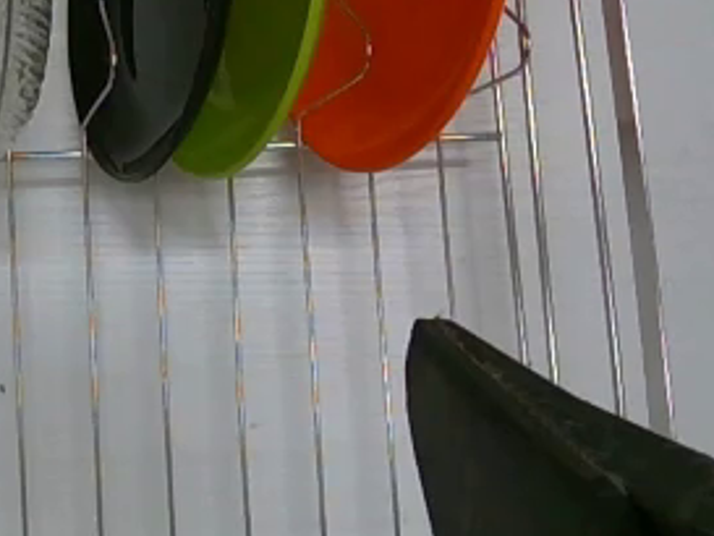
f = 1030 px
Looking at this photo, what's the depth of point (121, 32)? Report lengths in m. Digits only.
0.365
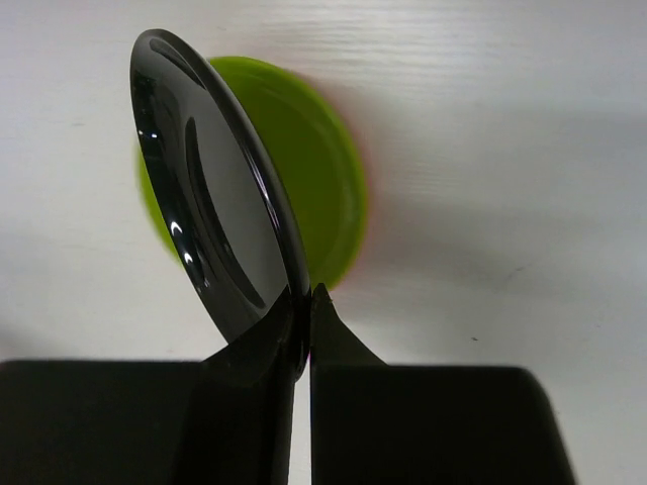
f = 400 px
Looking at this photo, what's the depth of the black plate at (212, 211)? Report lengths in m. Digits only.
0.208
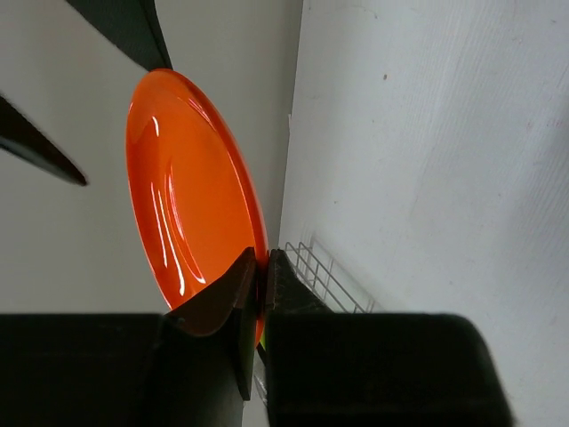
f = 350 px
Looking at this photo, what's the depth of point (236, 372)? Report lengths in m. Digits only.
0.079
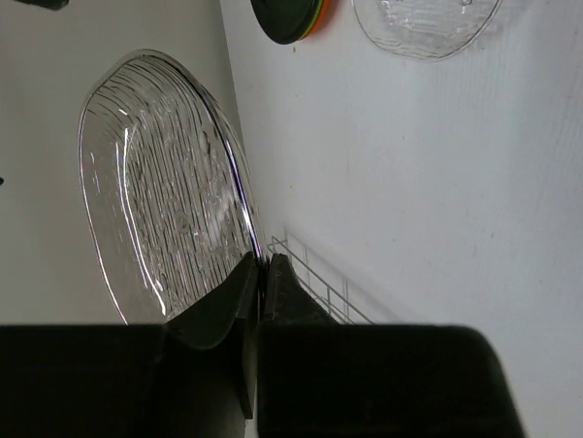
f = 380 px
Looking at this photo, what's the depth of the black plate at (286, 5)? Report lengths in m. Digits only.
0.397
